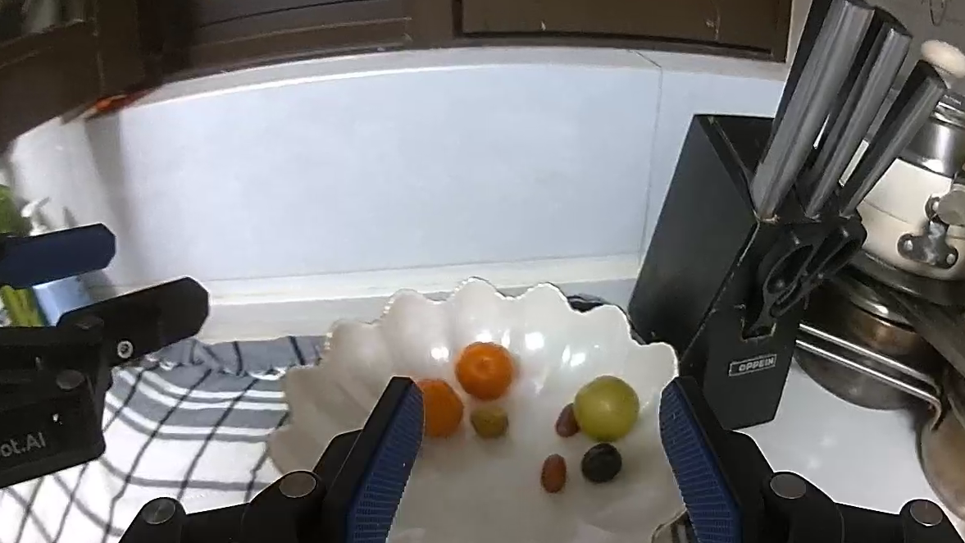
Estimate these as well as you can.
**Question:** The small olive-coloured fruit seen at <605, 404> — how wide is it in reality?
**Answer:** Close to 4.5 centimeters.

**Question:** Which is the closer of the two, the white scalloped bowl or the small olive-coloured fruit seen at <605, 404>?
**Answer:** The white scalloped bowl is the nearer one.

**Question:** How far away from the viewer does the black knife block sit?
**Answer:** Maybe 33.7 centimeters.

